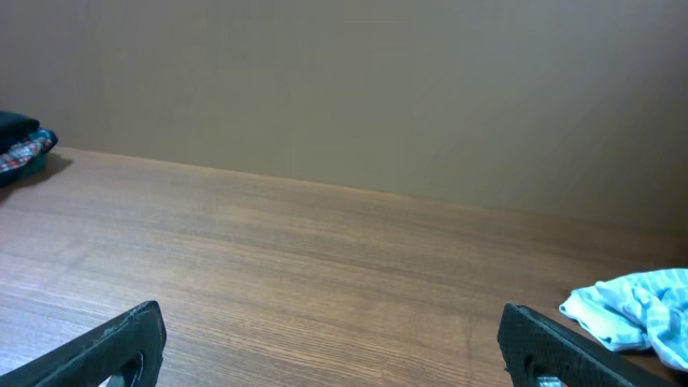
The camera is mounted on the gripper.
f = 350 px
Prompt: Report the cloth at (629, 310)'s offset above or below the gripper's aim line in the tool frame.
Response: Down: 169 mm

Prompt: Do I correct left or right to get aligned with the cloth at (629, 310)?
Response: Right

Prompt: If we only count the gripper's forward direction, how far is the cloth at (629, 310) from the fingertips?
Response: Approx. 185 mm

